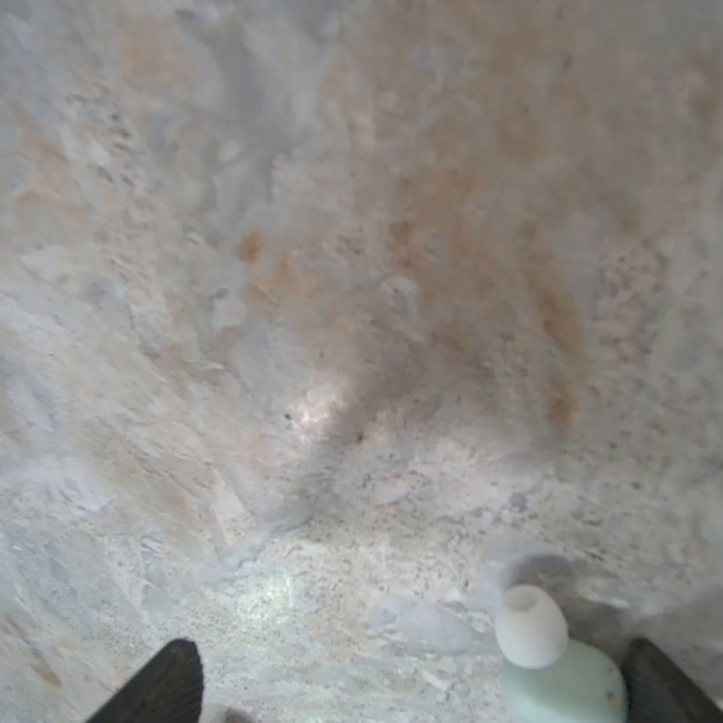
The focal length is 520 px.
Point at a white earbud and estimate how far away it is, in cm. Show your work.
Pixel: (531, 633)
Edges: (494, 627), (567, 627)
Size in the image = 567 - 494 = 73 px
Physical size ≈ 1.3 cm
Depth = focal length · physical size / size in the image = 520 · 1.3 / 73 = 9.3 cm
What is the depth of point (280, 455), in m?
0.102
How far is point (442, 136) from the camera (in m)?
0.070
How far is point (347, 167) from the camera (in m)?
0.075
